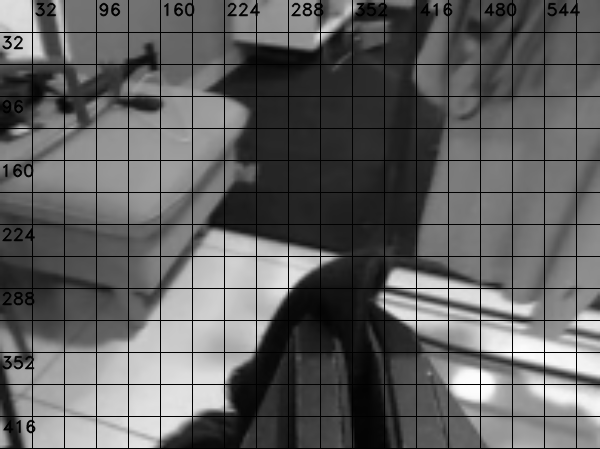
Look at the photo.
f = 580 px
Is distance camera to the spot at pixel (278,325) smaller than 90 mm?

no

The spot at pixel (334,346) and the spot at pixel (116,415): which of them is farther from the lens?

the spot at pixel (116,415)

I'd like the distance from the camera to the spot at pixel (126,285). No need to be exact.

~987 mm

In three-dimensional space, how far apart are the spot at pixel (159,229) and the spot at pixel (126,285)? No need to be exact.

~128 mm

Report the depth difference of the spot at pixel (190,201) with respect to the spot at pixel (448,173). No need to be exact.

~232 mm

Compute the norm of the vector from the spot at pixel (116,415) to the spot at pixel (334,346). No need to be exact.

~952 mm

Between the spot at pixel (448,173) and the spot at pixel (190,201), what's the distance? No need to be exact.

~473 mm

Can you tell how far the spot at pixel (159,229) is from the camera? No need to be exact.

~942 mm

